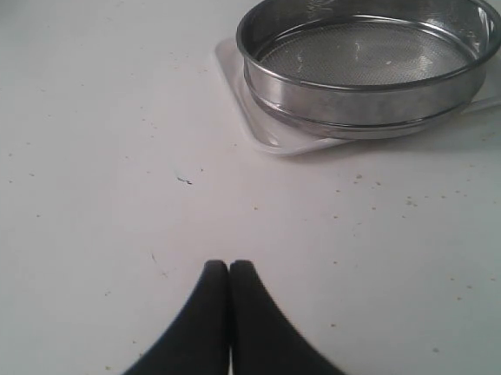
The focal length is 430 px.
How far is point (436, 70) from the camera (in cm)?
37.1
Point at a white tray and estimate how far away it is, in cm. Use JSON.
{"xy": [268, 135], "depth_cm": 35.2}
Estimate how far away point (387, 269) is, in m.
0.255
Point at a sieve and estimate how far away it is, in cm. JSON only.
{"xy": [346, 62], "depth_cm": 40.6}
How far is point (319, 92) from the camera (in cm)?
29.7
